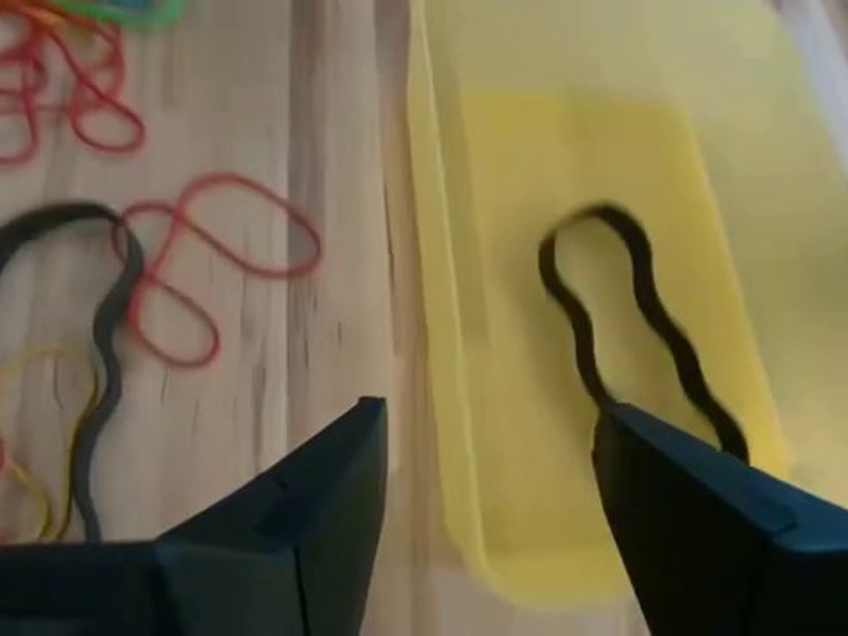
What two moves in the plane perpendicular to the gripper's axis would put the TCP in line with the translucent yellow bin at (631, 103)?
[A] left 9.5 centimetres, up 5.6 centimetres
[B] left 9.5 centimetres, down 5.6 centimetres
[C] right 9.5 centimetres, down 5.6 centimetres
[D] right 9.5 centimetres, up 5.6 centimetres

D

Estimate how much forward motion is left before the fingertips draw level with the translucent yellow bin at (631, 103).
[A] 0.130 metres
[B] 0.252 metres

B

